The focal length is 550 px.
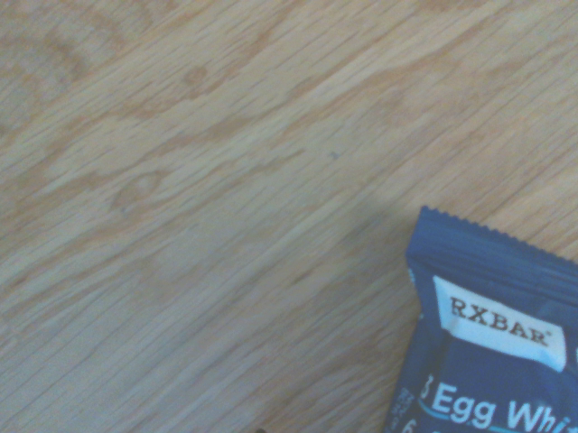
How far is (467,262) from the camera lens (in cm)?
13.6

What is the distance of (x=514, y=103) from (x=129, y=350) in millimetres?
119

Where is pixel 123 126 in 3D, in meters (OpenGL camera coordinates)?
(-0.044, 0.023, -0.147)

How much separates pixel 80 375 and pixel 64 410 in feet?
0.036

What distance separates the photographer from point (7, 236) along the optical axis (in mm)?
150

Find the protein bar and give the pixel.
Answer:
[493,352]

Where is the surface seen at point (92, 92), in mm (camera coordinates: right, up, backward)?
(-53, 32, -147)

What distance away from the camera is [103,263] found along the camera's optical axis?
0.148 m

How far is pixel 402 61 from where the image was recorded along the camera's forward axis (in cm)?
14.0

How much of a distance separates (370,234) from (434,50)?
0.162 ft

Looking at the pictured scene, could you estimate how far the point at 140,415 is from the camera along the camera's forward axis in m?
0.149

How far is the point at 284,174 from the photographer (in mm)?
144

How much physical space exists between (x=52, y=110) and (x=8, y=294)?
5.2 cm

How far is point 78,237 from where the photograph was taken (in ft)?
0.488

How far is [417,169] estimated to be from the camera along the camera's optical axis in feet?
0.462
